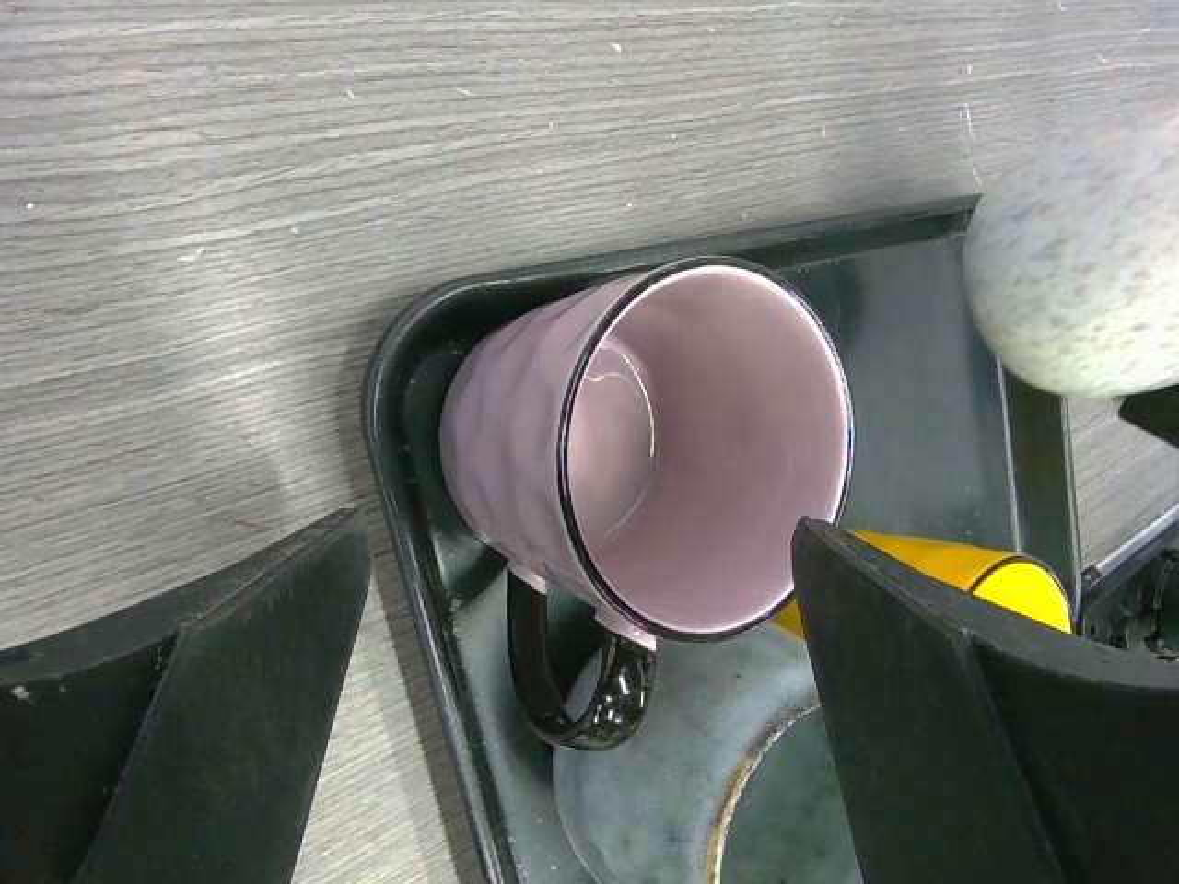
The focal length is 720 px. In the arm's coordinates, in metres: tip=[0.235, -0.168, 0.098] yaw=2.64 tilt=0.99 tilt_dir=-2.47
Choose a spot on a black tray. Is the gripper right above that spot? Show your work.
Black tray: pixel (960, 446)
Where the gripper would land: (559, 523)
Offset right in the image ≈ 0.268 m
Offset up in the image ≈ 0.018 m
Image right, in the arm's axes = (cos(yaw), sin(yaw)) = (cos(2.64), sin(2.64)) = (-0.877, 0.481)
Image up, in the arm's axes = (-sin(yaw), cos(yaw)) = (-0.481, -0.877)
Move = offset right × image right + offset up × image up = 0.268 × (-0.877, 0.481) + 0.018 × (-0.481, -0.877) = (-0.244, 0.113) m
Goal = tip + move = (0.235, -0.168) + (-0.244, 0.113) = (-0.009, -0.055) m
Length of the move = √((-0.244)² + 0.113²) = 0.269 m
Lined up (within 0.02 m)? 0.269 ≥ 0.02, so no
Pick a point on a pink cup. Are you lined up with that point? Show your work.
Pink cup: pixel (645, 433)
Where the gripper would land: (559, 523)
Offset right in the image ≈ 0.071 m
Offset up in the image ≈ 0.021 m
Image right, in the arm's axes = (cos(yaw), sin(yaw)) = (cos(2.64), sin(2.64)) = (-0.877, 0.481)
Image up, in the arm's axes = (-sin(yaw), cos(yaw)) = (-0.481, -0.877)
Move = offset right × image right + offset up × image up = 0.071 × (-0.877, 0.481) + 0.021 × (-0.481, -0.877) = (-0.072, 0.016) m
Goal = tip + move = (0.235, -0.168) + (-0.072, 0.016) = (0.163, -0.152) m
Length of the move = √((-0.072)² + 0.016²) = 0.074 m
Lined up (within 0.02 m)? 0.074 ≥ 0.02, so no
